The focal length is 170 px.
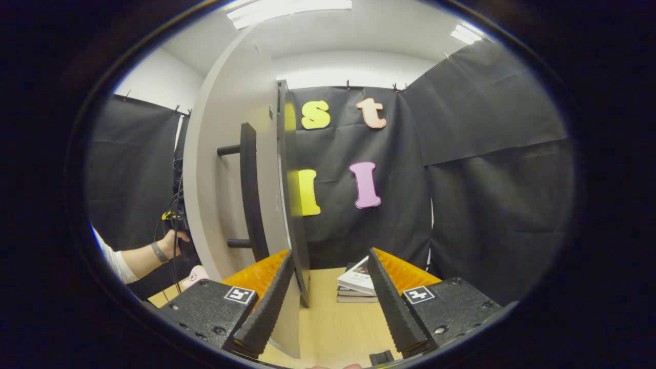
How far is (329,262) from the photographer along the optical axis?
0.932m

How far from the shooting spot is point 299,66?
102.9cm

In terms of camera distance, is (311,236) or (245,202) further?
(311,236)

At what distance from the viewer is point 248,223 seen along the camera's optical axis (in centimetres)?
12.5

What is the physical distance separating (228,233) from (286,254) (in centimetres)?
6.2

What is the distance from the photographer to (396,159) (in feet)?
3.110

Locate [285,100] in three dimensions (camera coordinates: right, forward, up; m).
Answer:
(-0.145, 0.459, 0.331)

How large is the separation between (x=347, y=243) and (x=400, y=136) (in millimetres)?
845

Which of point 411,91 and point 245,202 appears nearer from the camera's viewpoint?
point 245,202

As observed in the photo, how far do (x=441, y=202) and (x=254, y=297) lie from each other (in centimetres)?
103.1

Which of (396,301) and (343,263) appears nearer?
(396,301)

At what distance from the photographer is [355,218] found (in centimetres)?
93.0

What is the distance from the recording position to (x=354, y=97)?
1.004 metres

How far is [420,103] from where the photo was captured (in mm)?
848

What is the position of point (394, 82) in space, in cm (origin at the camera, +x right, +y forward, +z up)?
(54.8, 102.9, 100.8)

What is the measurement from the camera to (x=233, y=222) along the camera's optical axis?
0.149 meters

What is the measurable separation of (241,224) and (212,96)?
0.161m

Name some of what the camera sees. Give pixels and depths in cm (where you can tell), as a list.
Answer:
- dark bar handle (250, 194): 13.3 cm
- wooden table (333, 328)
- cabinet door (230, 169)
